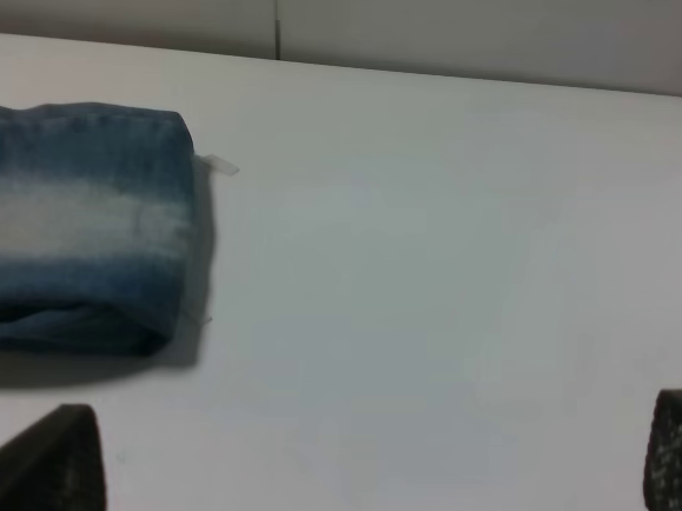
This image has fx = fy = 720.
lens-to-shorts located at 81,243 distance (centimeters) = 45.2
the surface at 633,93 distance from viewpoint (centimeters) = 68.3
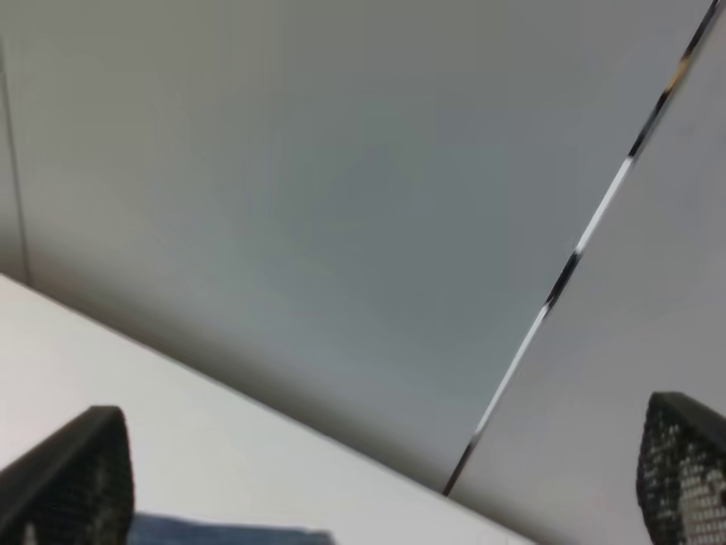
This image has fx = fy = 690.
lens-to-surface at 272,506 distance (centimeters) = 46.9
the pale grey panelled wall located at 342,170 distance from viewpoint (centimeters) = 40.5
